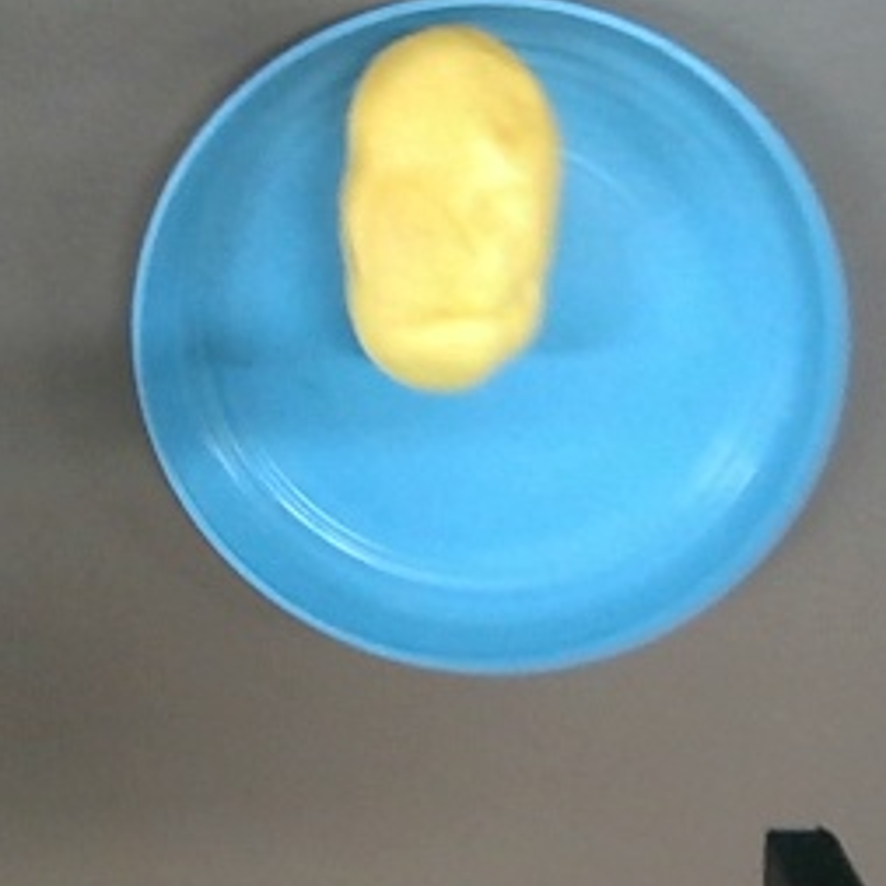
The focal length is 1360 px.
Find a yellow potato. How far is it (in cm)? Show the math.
Location: (453, 183)
Opposite edges: (450, 26), (450, 390)
Apparent size = 390 − 26 = 364 px
True size ≈ 9.3 cm
Depth = focal length × true size ÷ apparent size = 1360 × 9.3 ÷ 364 = 34.7 cm
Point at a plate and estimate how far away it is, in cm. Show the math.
Location: (530, 520)
Opposite edges: (134, 332), (849, 332)
Apparent size = 849 − 134 = 715 px
True size ≈ 20.2 cm
Depth = focal length × true size ÷ apparent size = 1360 × 20.2 ÷ 715 = 38.4 cm
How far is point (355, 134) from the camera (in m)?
0.34
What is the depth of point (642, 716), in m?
0.44
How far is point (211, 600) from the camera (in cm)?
43.4
